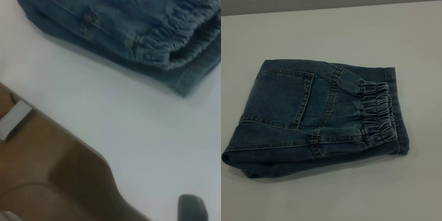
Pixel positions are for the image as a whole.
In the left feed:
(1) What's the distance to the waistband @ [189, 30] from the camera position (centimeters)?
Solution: It's about 40.2 centimeters away.
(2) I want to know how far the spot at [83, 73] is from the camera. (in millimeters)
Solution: Estimated at 462 millimeters.
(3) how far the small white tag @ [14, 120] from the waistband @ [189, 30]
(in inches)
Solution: That's roughly 40.7 inches.
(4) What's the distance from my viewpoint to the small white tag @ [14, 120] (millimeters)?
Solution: 1341 millimeters.
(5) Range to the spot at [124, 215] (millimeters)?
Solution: 1183 millimeters.
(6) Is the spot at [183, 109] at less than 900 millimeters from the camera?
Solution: Yes.
